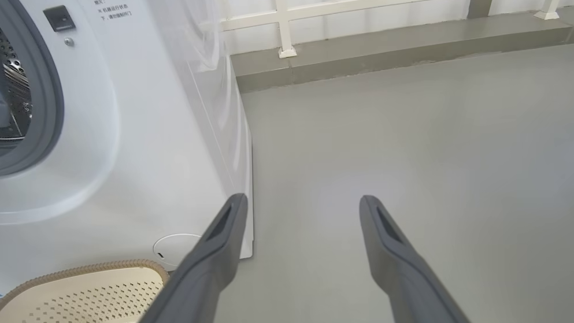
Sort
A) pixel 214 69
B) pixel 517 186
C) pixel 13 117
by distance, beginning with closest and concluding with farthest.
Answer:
pixel 13 117 < pixel 214 69 < pixel 517 186

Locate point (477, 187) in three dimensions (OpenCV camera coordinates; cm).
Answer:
(38.5, 5.3, 56.0)

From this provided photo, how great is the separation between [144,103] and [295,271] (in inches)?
14.08

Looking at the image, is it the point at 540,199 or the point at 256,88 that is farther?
the point at 256,88

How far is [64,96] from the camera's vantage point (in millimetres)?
311

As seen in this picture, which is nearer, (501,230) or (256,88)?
(501,230)

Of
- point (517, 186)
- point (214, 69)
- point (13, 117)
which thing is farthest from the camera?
point (517, 186)

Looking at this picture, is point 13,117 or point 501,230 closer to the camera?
point 13,117

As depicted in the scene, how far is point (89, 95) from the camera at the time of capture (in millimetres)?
312

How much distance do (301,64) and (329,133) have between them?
1.075 ft

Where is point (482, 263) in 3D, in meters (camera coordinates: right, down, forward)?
(0.317, 0.166, 0.449)

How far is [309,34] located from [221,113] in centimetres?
74.7

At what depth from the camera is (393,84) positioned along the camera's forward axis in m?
0.90

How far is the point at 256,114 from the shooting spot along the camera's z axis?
88.8 cm

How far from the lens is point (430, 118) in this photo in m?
0.74

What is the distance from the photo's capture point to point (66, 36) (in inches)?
10.67

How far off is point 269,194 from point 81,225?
0.34 m

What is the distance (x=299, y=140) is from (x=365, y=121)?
19.1 centimetres

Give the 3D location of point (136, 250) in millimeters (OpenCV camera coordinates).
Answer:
(-245, 145, 465)

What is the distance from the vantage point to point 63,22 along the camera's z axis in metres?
0.26

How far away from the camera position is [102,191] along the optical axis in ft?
1.24

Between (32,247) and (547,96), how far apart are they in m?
1.19

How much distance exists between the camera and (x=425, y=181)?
1.942 feet
